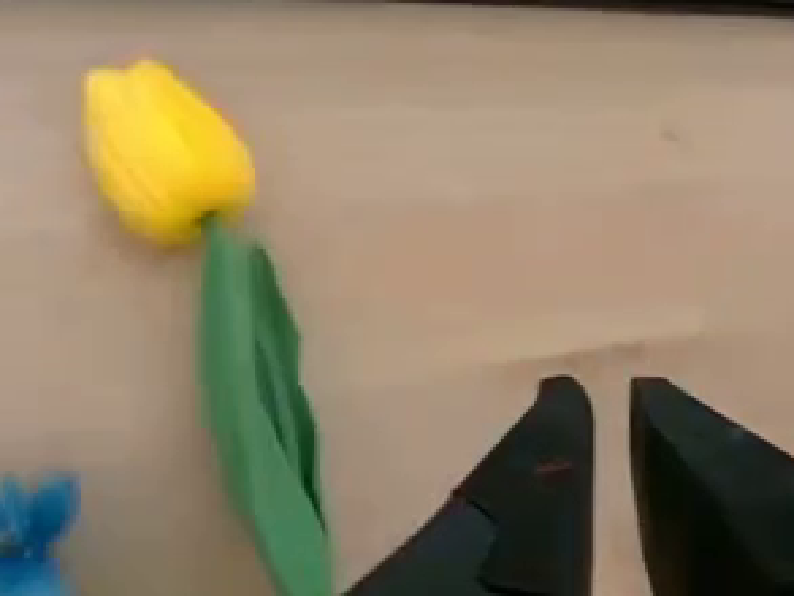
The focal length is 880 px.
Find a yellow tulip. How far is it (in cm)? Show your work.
Location: (166, 150)
Edges: (104, 67), (205, 218)
Size in pixels = √((205 - 104)² + (218 - 67)²) = 182 px
True size ≈ 4.4 cm
Depth = focal length × true size / size in pixels = 880 × 4.4 / 182 = 21.3 cm
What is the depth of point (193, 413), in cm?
21.6
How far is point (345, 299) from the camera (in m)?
0.237
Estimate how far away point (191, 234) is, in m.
0.218
